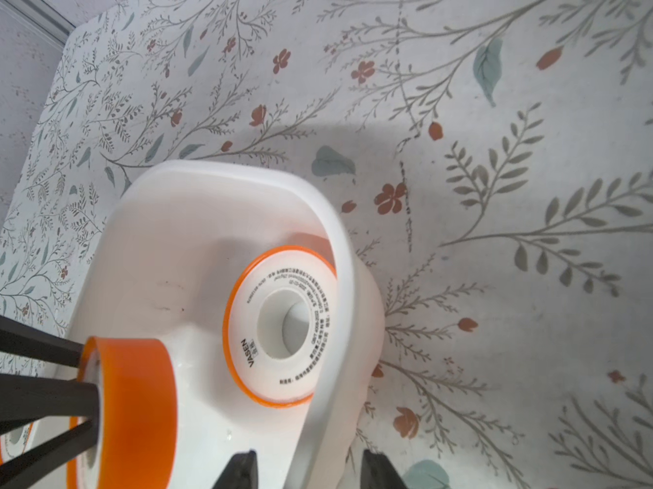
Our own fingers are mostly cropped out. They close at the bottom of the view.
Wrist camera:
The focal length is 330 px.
- the orange tape roll seen at x=117, y=477 side relative to gripper (left/right): left
- the orange tape roll seen at x=117, y=477 offset above or below gripper aim (wrist camera): down 28 millimetres
- the orange tape roll seen at x=117, y=477 approach depth from the gripper tips: 18 millimetres
